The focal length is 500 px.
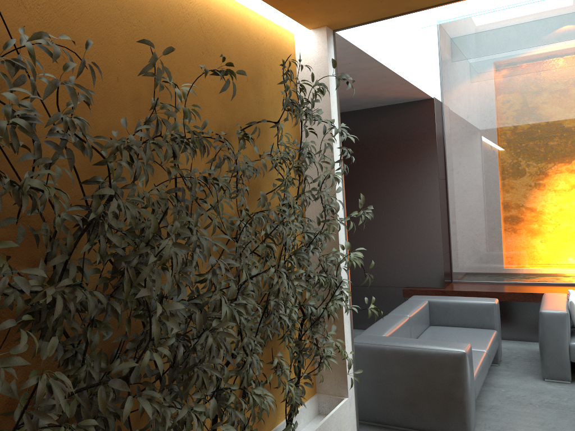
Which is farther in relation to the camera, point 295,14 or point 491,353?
point 491,353

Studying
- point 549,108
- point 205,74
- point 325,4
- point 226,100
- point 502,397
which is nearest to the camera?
point 205,74

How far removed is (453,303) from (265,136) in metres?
3.17

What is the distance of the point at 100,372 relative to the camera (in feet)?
5.46

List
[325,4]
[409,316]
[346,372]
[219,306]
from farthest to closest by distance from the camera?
[409,316] → [346,372] → [325,4] → [219,306]

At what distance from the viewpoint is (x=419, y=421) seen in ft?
12.2

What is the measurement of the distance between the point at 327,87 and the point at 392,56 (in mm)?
1900

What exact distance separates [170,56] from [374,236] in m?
4.72

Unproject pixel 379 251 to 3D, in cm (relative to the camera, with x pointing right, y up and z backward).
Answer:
(123, -48, -666)

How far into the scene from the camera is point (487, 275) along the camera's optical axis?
647 centimetres

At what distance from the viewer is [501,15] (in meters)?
6.24

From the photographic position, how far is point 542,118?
607 centimetres

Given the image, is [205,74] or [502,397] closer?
[205,74]

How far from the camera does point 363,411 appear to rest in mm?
3936

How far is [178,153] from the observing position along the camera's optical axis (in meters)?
1.98

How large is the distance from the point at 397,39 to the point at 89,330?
14.2ft

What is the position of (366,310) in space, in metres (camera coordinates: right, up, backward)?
(1.08, -1.30, -6.81)

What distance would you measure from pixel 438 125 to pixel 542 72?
1345 mm

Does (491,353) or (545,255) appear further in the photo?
(545,255)

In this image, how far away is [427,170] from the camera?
6.30 metres

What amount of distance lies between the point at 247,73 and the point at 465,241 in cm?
458

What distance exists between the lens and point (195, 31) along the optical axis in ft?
8.51

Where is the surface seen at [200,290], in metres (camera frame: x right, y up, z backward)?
(-0.40, -0.35, -2.29)
